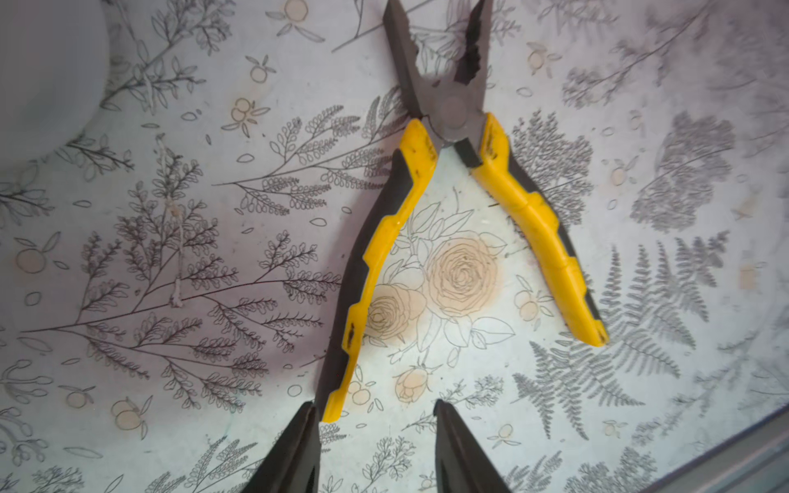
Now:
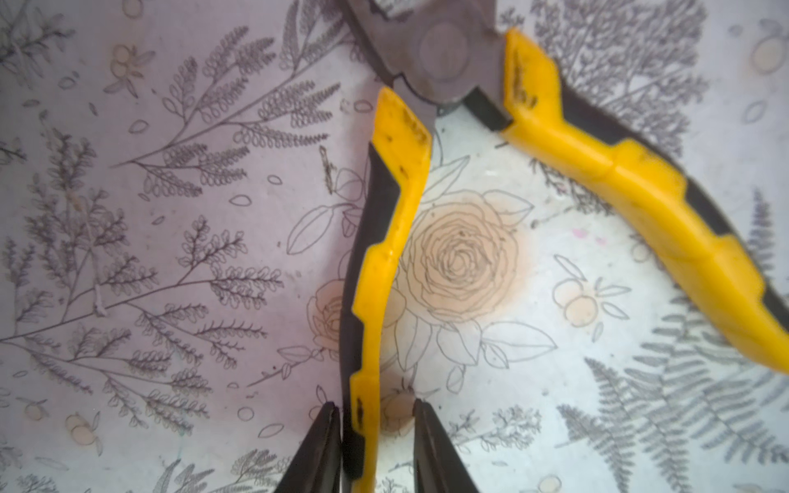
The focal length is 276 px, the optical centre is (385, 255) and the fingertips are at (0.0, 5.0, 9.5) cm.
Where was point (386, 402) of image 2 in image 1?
[405, 375]
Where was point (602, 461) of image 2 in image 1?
[536, 411]
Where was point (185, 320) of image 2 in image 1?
[255, 312]
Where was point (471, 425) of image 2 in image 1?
[460, 391]
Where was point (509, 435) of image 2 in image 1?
[483, 396]
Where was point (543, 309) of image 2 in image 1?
[509, 309]
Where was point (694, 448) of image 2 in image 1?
[584, 398]
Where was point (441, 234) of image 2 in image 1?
[452, 257]
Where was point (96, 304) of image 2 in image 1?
[173, 296]
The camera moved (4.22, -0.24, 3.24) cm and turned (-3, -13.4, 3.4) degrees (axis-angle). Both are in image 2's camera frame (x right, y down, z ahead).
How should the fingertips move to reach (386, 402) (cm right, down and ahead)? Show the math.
Same point in image 1: (405, 375)
Lens distortion: small
Without the rotation = (405, 375) rotated by (3, 13.4, -3.4) degrees = (478, 360)
Shift in x = 478 - 386 = 92 px
Pixels from centre = 478 - 385 = 93 px
Depth = (focal length * move right - pixels from centre * move ahead) / shift = (276 * 4.22 - 93 * 3.24) / 92 = (1164.72 - 301.32) / 92 = 863.4 / 92 = 9.4 cm
Right of the camera ≈ 0.0 cm
Down from the camera ≈ 4.6 cm
From the fingertips = (right, down, depth) - fingertips = (0.0, 4.6, 9.4) - (0.0, 5.0, 9.5) = (0.0, -0.4, -0.1) cm
Between the fingers? yes
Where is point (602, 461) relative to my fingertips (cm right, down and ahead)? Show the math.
Same point in image 1: (536, 411)
Lens distortion: small
Without the rotation = (536, 411) rotated by (3, 13.4, -3.4) degrees = (638, 406)
Shift in y = 406 - 461 = -55 px
Pixels from centre = 406 - 255 = 151 px
Depth = (focal length * move down - pixels from centre * move ahead) / shift = (276 * (-0.24) - 151 * 3.24) / (-55) = (-66.24 - 489.24) / (-55) = -555.48 / (-55) = 10.1 cm
Right of the camera ≈ 8.0 cm
Down from the camera ≈ 7.1 cm
From the fingertips = (right, down, depth) - fingertips = (8.0, 7.1, 10.1) - (0.0, 5.0, 9.5) = (8.0, 2.1, 0.6) cm
Between the fingers? no
